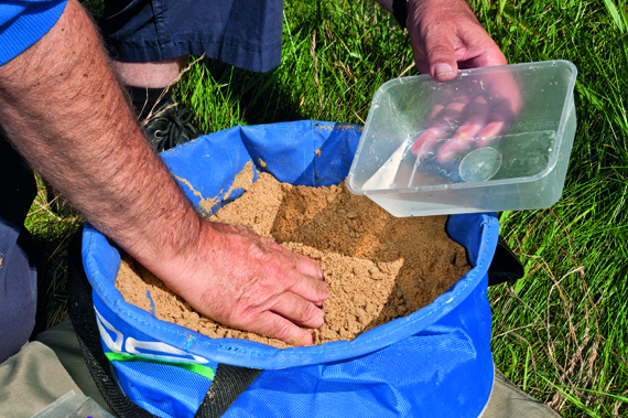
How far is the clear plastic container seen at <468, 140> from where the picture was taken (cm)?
54.2 centimetres, roughly.
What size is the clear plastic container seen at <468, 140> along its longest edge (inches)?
I'd guess 6.9 inches.
